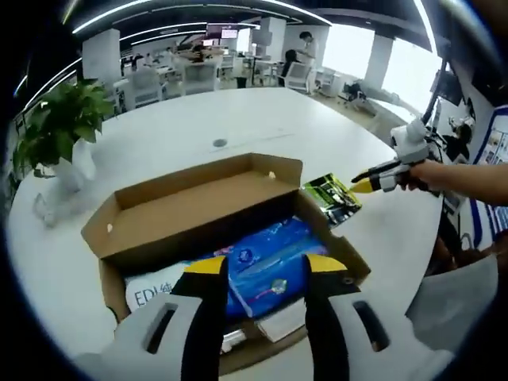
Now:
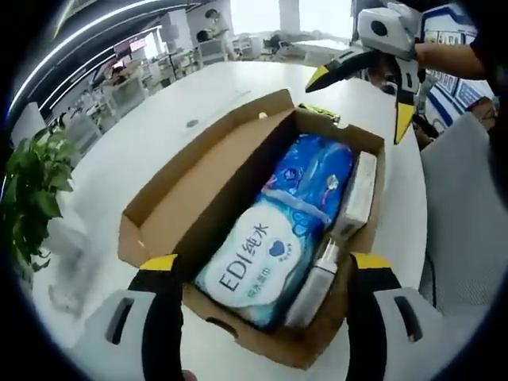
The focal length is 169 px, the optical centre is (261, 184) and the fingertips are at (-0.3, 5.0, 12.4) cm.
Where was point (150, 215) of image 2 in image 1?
[133, 207]
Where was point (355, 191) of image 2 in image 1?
[286, 312]
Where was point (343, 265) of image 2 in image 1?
[235, 352]
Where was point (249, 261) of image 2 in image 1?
[158, 298]
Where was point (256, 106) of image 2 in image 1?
[269, 163]
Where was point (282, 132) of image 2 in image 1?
[276, 205]
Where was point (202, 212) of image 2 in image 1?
[156, 239]
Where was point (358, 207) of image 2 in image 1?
[277, 326]
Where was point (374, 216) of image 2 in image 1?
[289, 341]
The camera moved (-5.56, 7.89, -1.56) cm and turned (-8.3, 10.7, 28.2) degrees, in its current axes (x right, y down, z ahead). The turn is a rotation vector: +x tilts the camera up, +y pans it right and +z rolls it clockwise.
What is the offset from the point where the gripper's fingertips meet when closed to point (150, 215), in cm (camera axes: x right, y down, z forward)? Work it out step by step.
Match in image 1: (133, 207)
Lens distortion: too large to triangulate
Estimated depth ≈ 23.4 cm
Right of the camera ≈ -18.5 cm
Down from the camera ≈ 5.3 cm
Offset = (right, down, depth) − fingertips = (-18.5, 5.3, 23.4) − (-0.3, 5.0, 12.4) = (-18.2, 0.3, 11.0) cm
Between the fingers? no
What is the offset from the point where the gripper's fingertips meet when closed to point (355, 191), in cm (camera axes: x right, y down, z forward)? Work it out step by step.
Match in image 1: (286, 312)
Lens distortion: too large to triangulate
Estimated depth ≈ 17.8 cm
Right of the camera ≈ 11.3 cm
Down from the camera ≈ 0.9 cm
Offset = (right, down, depth) − fingertips = (11.3, 0.9, 17.8) − (-0.3, 5.0, 12.4) = (11.6, -4.1, 5.4) cm
Between the fingers? no
